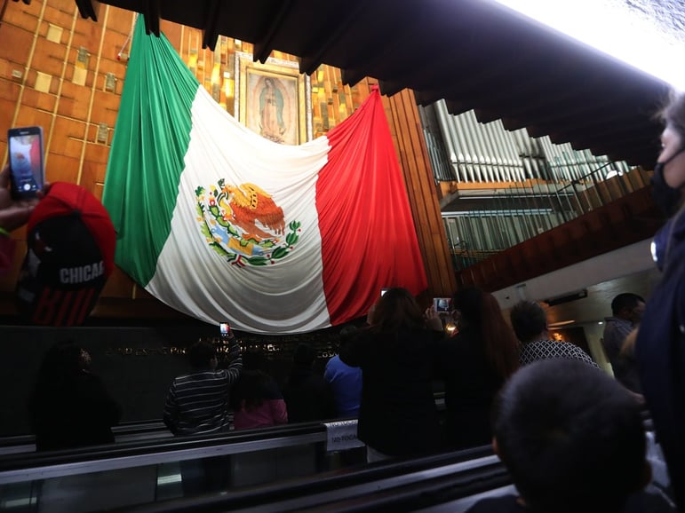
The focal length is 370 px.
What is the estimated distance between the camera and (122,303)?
3.36m

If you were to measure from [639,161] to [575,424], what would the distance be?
110 inches

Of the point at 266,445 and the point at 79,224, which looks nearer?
the point at 79,224

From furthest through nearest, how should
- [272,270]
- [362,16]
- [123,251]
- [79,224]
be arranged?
[272,270] → [123,251] → [362,16] → [79,224]

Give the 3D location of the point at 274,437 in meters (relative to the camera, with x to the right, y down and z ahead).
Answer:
(-0.30, 0.78, 1.58)

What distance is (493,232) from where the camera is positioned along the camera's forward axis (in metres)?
6.20

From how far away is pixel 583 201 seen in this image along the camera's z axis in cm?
463

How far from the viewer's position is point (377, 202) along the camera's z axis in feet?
14.8

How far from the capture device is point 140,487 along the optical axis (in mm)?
1495

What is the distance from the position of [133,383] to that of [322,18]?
3.29m

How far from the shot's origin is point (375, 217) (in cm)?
446

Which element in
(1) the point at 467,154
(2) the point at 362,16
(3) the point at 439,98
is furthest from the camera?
(1) the point at 467,154

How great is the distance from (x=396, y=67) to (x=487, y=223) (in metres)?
5.26

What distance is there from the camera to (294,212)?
4055mm

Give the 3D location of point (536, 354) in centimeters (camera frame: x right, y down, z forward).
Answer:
(81, 41, 157)

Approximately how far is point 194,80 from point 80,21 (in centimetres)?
146

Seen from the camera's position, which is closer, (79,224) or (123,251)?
(79,224)

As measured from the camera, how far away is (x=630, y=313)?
91.0 inches

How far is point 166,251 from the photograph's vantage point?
3.21m

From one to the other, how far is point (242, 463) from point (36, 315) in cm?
130

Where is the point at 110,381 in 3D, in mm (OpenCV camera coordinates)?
(-2025, 1087, 3160)

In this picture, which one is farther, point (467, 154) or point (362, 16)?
point (467, 154)

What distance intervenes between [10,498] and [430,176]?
17.9ft
